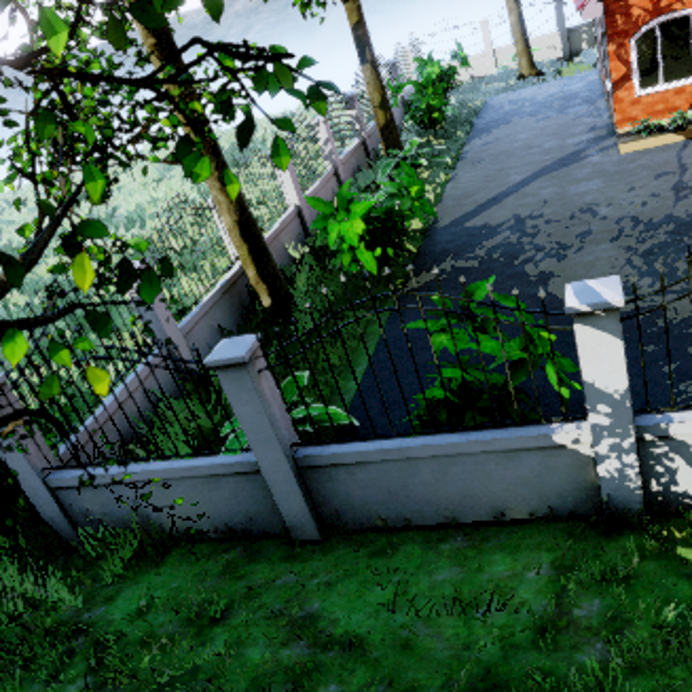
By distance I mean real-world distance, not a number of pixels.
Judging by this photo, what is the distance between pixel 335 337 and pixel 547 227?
5049 mm

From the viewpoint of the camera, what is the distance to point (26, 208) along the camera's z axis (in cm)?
3690

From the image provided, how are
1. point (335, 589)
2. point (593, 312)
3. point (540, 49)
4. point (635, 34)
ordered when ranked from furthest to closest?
point (540, 49) > point (635, 34) > point (335, 589) > point (593, 312)

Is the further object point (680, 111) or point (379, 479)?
point (680, 111)

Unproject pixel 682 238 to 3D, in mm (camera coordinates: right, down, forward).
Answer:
(5782, -1838, 11424)

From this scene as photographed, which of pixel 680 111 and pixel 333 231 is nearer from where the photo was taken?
pixel 333 231

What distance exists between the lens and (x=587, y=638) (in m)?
5.17

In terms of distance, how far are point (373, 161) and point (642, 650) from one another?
19.3 meters

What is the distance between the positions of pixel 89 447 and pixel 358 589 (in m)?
4.56

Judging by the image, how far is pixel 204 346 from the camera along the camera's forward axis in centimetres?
1196

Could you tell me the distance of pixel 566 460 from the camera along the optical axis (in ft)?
20.1

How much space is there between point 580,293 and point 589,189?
1079 cm

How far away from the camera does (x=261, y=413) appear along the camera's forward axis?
21.7 feet

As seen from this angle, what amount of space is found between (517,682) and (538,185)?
13.4 metres

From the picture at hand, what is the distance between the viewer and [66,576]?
8110 mm

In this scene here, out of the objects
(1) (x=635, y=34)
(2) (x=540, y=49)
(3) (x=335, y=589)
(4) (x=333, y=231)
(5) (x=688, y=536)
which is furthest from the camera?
(2) (x=540, y=49)

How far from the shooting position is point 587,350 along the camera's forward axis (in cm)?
538

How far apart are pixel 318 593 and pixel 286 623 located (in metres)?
0.42

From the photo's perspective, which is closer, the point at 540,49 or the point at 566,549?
the point at 566,549

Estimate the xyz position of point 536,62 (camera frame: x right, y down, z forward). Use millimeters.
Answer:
(8744, -12870, 30929)

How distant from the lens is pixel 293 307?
42.3 ft

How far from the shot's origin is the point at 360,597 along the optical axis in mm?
6282

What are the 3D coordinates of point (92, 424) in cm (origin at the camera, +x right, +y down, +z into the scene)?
(-338, 106, 920)
